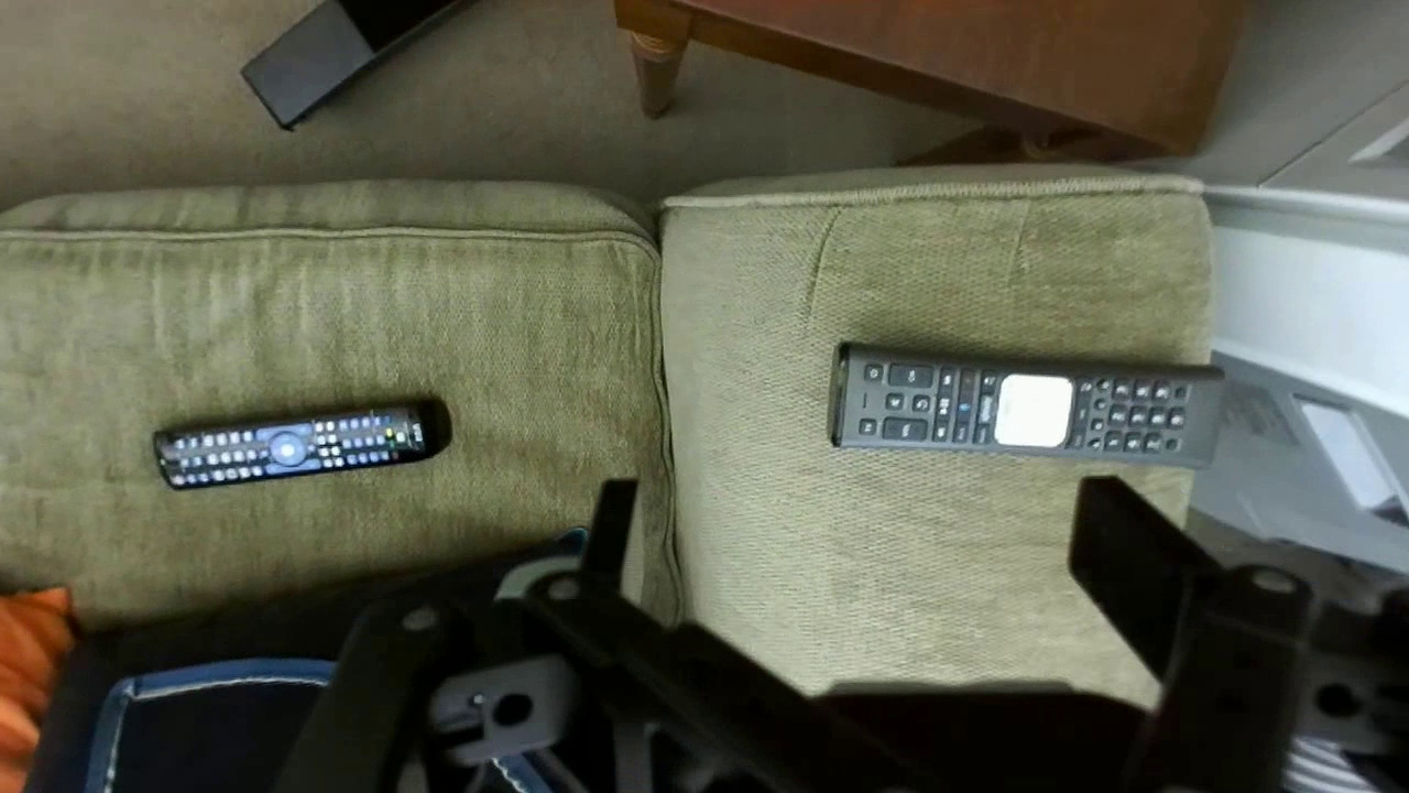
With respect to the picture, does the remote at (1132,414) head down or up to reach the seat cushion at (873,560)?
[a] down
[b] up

a

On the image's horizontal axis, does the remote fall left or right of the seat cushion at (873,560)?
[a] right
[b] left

a

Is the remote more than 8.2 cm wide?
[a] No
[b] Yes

a

